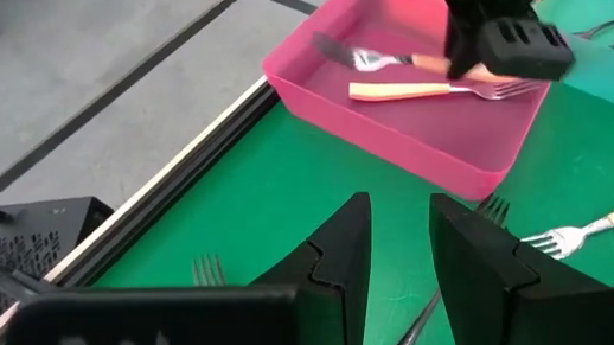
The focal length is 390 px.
To get my fingers lined up with the tan-handled fork at pixel [558, 242], which way and how far do I move sideways? No need to be exact. Tell me briefly.
=> 0.15 meters to the right, approximately.
Fingertips to the pink bin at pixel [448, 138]: how far? No need to be exact. Tell me briefly.
=> Estimated at 0.30 meters.
Along the viewing direction, how far away is the slim dark black metal fork at pixel [206, 266]? No need to be exact. Tell me briefly.
=> Depth: 0.33 meters.
Determine if the end effector, advanced 0.24 meters along its pointing direction, would still be short of the tan-handled fork at pixel [558, 242]. Reply YES or NO.
=> NO.
sideways move needed to align with the slim dark black metal fork at pixel [206, 266]? No need to be exact. Tell me briefly.
=> 0.15 meters to the left.
In image space from the wrist cam, does the gripper go up or down toward the tan-handled fork at pixel [558, 242]? Tell me briefly.
=> Direction: down.
